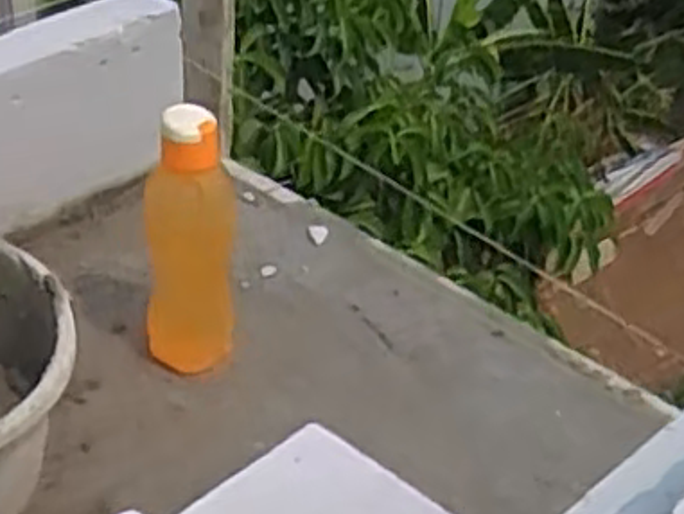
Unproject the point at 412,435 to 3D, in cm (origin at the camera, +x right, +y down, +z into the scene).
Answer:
(6.2, 15.8, 99.9)

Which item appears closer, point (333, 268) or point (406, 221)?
point (333, 268)

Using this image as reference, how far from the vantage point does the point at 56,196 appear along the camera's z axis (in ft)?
3.894

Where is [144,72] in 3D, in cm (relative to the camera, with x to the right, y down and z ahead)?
(-20.5, -19.1, 114.0)

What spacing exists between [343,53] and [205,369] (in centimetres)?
187.3

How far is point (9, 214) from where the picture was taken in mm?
1133

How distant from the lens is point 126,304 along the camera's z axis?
43.09 inches

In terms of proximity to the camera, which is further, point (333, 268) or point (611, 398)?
point (333, 268)

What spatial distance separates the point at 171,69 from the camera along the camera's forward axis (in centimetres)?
115.2

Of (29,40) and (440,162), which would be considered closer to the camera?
(29,40)

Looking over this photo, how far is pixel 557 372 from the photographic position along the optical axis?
1048mm

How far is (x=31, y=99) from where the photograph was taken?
108.3cm

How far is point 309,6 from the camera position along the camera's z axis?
265.5 centimetres

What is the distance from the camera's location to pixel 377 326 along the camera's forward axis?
1.097 metres

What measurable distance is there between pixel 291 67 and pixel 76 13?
5.172 feet

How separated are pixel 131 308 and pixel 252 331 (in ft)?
0.388

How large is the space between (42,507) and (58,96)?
1.390 feet

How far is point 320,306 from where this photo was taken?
1113 mm

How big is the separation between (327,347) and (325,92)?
1.890 metres

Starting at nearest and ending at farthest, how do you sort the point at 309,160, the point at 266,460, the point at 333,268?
the point at 266,460 → the point at 333,268 → the point at 309,160

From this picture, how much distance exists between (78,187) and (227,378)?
0.973 feet

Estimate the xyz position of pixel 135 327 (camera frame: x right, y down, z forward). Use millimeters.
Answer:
(-194, 67, 1043)

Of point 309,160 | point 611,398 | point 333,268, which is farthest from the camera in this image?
point 309,160
